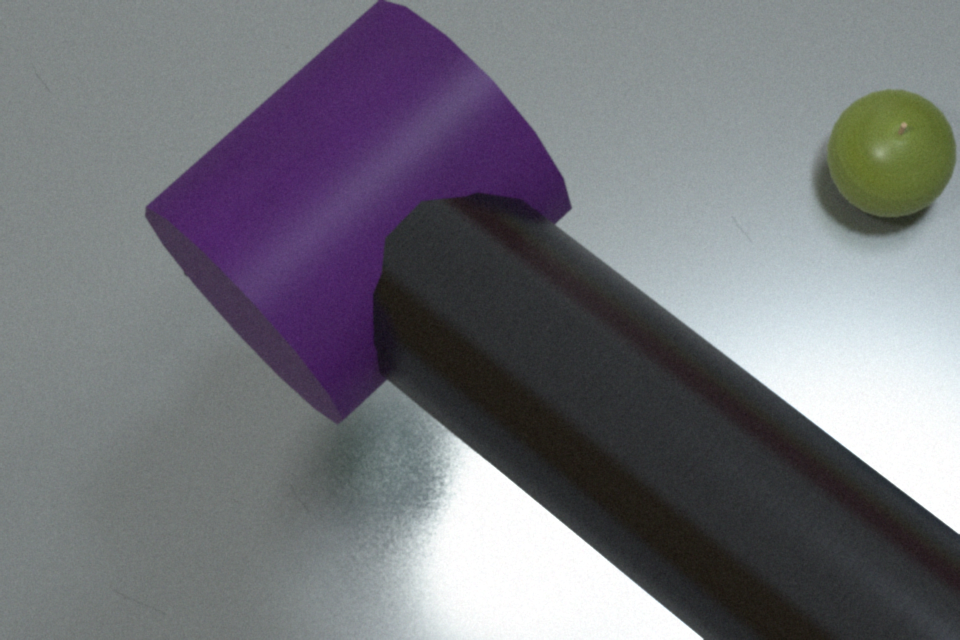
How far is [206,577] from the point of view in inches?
43.90

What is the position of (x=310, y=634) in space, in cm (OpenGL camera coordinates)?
(-7.9, -14.6, -110.7)

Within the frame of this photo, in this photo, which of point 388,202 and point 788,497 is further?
point 388,202

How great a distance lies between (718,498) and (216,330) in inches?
22.42

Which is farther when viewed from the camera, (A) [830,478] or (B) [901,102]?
(B) [901,102]

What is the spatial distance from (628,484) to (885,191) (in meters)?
0.527

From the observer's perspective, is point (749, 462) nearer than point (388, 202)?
Yes

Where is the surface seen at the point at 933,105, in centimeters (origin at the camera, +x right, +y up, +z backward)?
(21.4, 10.1, -112.8)

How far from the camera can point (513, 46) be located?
118.6cm

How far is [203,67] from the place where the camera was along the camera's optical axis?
1185 millimetres

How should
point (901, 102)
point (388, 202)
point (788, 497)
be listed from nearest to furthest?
point (788, 497) → point (388, 202) → point (901, 102)

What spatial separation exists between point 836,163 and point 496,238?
0.506 metres

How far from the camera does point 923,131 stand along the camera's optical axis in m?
1.113

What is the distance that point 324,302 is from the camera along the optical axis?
65.1cm

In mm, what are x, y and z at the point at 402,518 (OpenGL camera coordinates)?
(-36, -93, -1122)

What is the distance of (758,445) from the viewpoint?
618 millimetres

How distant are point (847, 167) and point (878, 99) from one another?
35 mm

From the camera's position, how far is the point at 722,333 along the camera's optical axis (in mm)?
1144

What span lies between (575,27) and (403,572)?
286mm

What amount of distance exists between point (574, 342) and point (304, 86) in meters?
0.111

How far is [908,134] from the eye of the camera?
3.646 ft

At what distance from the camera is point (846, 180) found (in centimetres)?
112.5

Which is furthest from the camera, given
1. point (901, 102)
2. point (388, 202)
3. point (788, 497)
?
point (901, 102)
